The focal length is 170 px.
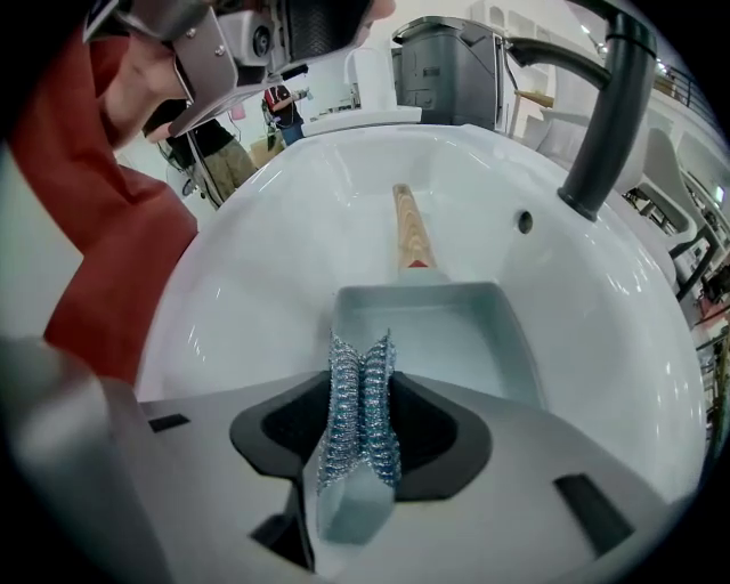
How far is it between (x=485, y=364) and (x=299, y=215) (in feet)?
0.846

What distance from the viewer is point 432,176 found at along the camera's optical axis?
26.2cm

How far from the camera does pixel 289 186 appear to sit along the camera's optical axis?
0.591 feet

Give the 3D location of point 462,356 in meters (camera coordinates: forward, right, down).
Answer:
(0.150, 0.095, 0.064)

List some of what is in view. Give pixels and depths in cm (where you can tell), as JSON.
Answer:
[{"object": "white sink", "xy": [227, 285]}, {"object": "steel wool scrubber", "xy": [356, 429], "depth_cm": 7.6}, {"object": "dark faucet", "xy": [605, 124]}]

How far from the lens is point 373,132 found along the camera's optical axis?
24.9 centimetres

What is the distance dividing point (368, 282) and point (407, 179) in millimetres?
215

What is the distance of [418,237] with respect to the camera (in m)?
0.179

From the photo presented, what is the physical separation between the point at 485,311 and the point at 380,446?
16.2cm

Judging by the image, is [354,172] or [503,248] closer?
[503,248]

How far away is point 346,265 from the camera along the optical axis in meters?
0.227

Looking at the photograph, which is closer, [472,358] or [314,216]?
[472,358]

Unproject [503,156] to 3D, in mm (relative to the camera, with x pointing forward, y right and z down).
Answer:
(143, 166, -162)

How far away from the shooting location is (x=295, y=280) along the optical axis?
0.162 meters

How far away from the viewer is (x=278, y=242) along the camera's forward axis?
155 mm

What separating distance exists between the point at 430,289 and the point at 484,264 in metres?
0.074

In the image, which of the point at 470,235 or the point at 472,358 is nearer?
the point at 472,358

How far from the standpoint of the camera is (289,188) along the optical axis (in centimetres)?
17.9
